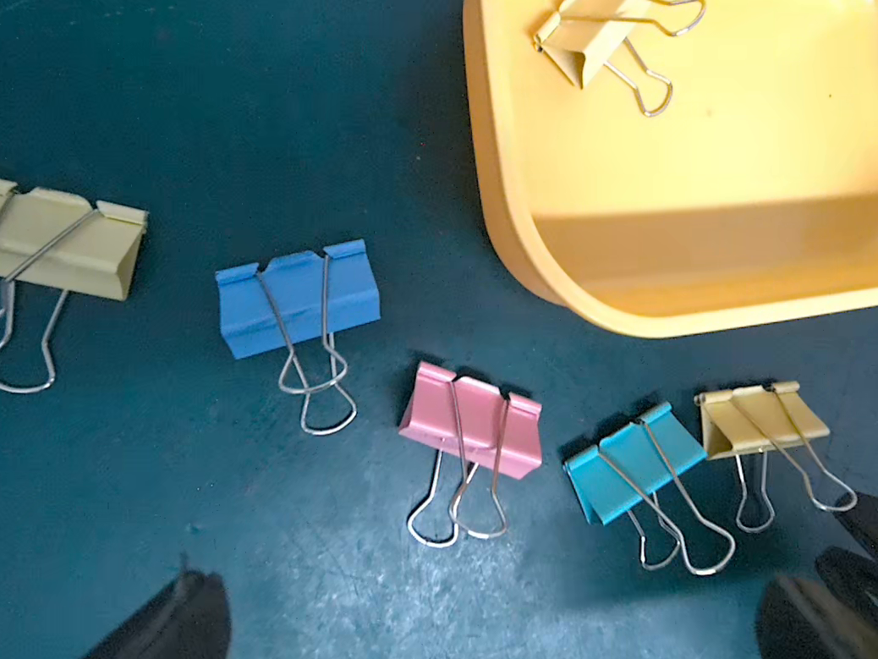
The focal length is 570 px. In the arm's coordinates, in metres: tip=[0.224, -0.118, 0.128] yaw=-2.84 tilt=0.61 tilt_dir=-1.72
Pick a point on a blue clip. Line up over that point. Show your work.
Blue clip: pixel (646, 456)
Where the gripper would land: (398, 458)
Offset right in the picture ≈ 0.100 m
Offset up in the picture ≈ -0.004 m
Picture right, in the arm's axes = (cos(yaw), sin(yaw)) = (cos(-2.84), sin(-2.84)) = (-0.955, -0.297)
Picture up, in the arm's axes = (-sin(yaw), cos(yaw)) = (0.297, -0.955)
Move = offset right × picture right + offset up × picture up = 0.100 × (-0.955, -0.297) + (-0.004) × (0.297, -0.955) = (-0.097, -0.026) m
New position = tip + move = (0.224, -0.118) + (-0.097, -0.026) = (0.127, -0.144) m
Distance to move = √((-0.097)² + (-0.026)²) = 0.100 m
Lined up to begin with (within 0.02 m)? 0.100 ≥ 0.02, so no
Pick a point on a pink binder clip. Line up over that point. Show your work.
Pink binder clip: pixel (460, 417)
Where the gripper would land: (398, 458)
Offset right in the picture ≈ 0.021 m
Offset up in the picture ≈ 0.014 m
Picture right, in the arm's axes = (cos(yaw), sin(yaw)) = (cos(-2.84), sin(-2.84)) = (-0.955, -0.297)
Picture up, in the arm's axes = (-sin(yaw), cos(yaw)) = (0.297, -0.955)
Move = offset right × picture right + offset up × picture up = 0.021 × (-0.955, -0.297) + 0.014 × (0.297, -0.955) = (-0.016, -0.020) m
New position = tip + move = (0.224, -0.118) + (-0.016, -0.020) = (0.208, -0.138) m
Distance to move = √((-0.016)² + (-0.020)²) = 0.026 m
Lined up to begin with (within 0.02 m)? 0.026 ≥ 0.02, so no
